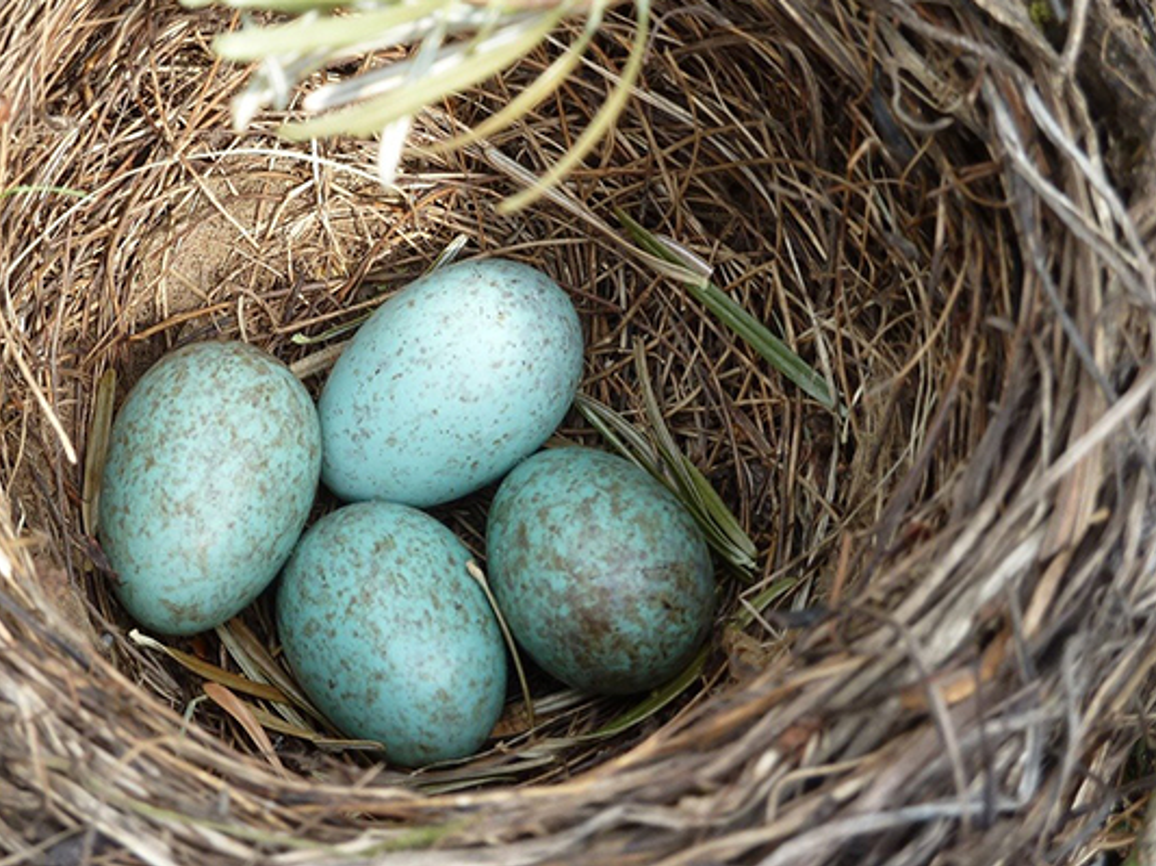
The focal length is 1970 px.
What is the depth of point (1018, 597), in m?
0.15
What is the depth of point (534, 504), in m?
0.19
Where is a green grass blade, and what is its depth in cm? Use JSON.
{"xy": [740, 322], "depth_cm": 19.6}
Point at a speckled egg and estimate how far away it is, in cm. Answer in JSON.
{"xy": [207, 485], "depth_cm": 18.4}
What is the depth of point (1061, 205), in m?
0.16
